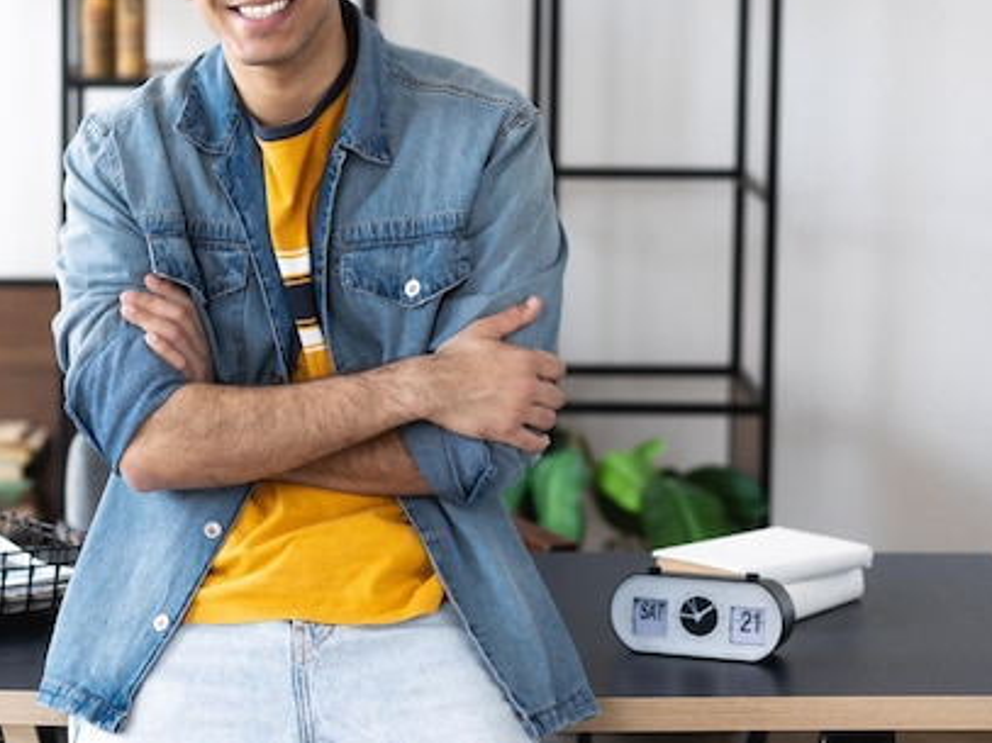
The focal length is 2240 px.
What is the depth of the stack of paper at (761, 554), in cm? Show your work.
Edge pixels: (655, 550), (865, 591)
Physical span ≈ 23.5 cm
Span in pixels = √((865 - 655)² + (591 - 550)²) = 214 px
Depth = focal length · physical span / span in pixels = 2240 · 23.5 / 214 = 246.0 cm
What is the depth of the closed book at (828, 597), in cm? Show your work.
Edge pixels: (784, 590), (865, 572)
Physical span ≈ 9.1 cm
Span in pixels = √((865 - 784)² + (590 - 572)²) = 83 px
Depth = focal length · physical span / span in pixels = 2240 · 9.1 / 83 = 245.6 cm
